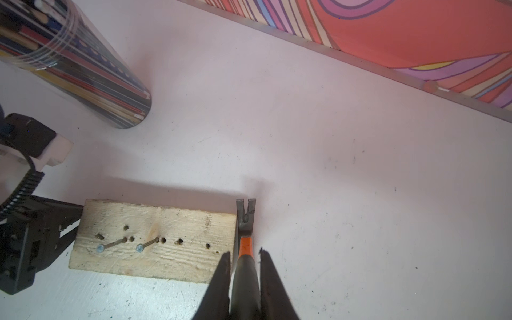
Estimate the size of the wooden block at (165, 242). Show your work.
Actual span ≈ 19.7 cm
Edges: (77, 233), (232, 250)
Span in the image = √((232 - 77)² + (250 - 233)²) = 156 px
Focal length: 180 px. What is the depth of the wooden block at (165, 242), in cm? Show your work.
Distance = focal length · actual span / span in the image = 180 · 19.7 / 156 = 22.7 cm
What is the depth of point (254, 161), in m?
0.290
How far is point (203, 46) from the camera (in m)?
0.336
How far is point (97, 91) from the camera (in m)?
0.220
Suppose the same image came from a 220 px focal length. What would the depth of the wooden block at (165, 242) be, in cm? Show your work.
Distance = focal length · actual span / span in the image = 220 · 19.7 / 156 = 27.8 cm
